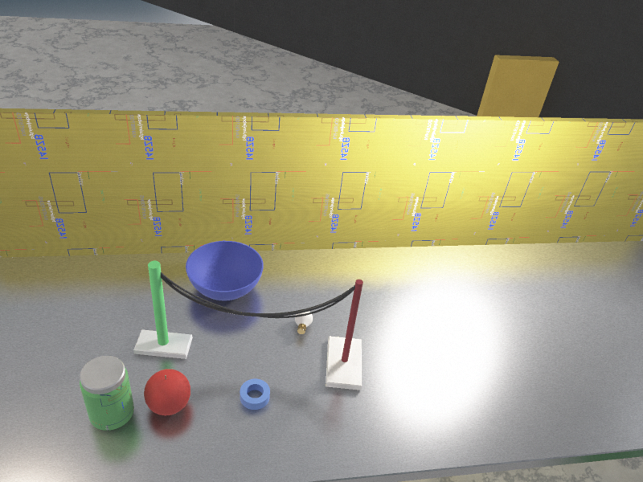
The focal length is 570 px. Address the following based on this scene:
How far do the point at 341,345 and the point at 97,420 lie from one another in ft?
1.584

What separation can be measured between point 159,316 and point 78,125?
0.536 meters

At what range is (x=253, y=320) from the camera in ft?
4.028

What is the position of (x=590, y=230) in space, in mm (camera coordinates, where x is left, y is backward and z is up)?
(-850, -1791, 32)

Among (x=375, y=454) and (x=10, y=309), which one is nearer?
(x=375, y=454)

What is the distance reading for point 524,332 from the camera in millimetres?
1278

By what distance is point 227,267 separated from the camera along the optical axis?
1331 millimetres

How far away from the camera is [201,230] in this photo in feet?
5.109

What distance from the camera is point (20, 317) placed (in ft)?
3.843

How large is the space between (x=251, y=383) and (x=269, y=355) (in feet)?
0.304

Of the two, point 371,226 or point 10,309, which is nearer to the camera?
point 10,309

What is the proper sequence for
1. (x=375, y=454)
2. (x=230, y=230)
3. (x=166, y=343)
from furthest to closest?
1. (x=230, y=230)
2. (x=166, y=343)
3. (x=375, y=454)

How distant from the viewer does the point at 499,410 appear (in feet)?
3.634

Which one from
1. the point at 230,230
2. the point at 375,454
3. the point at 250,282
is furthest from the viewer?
the point at 230,230

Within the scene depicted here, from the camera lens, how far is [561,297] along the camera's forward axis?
1.381 m

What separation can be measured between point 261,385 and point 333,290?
327 millimetres

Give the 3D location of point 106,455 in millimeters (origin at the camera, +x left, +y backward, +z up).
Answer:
(364, -960, -363)

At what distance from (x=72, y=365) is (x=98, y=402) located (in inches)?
7.63

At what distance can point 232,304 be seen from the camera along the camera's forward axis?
1257 mm

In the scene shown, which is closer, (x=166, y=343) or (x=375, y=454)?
(x=375, y=454)

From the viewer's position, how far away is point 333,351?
1.162 meters

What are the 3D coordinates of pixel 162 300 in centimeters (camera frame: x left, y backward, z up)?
(29.7, -105.9, -11.0)

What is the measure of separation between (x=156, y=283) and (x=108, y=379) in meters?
0.184
